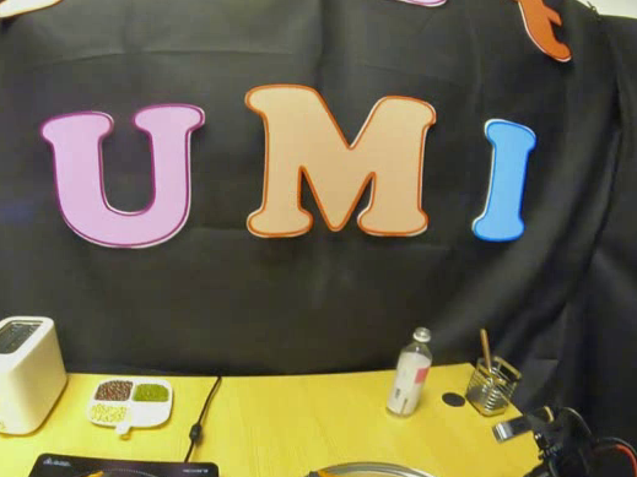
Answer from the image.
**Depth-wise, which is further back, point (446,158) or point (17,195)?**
Point (446,158)

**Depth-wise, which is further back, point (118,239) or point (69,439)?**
Point (118,239)

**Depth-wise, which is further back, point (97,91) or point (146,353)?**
Point (146,353)

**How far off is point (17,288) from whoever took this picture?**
About 58.3cm

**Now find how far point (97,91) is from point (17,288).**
About 45.4cm

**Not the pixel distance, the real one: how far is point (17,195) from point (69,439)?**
About 50.5cm

